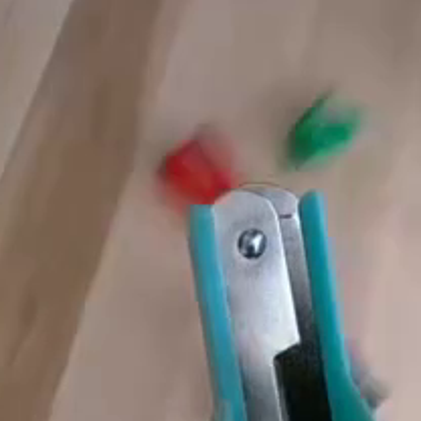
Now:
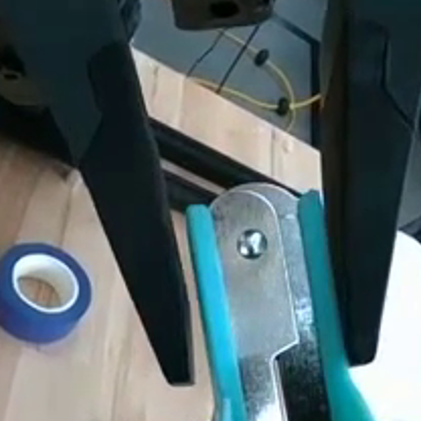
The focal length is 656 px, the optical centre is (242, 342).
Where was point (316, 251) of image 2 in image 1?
moved
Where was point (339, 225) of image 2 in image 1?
moved
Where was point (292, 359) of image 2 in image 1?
moved
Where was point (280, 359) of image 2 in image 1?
moved
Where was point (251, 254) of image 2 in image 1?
moved
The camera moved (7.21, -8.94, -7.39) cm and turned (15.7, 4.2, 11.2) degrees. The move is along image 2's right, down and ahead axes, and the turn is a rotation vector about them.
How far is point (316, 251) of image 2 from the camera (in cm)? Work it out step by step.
In image 1: it moved, so can't triangulate
Estimated depth ~ 10.0 cm
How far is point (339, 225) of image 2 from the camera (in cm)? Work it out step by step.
In image 1: it moved, so can't triangulate
Estimated depth ~ 9.6 cm
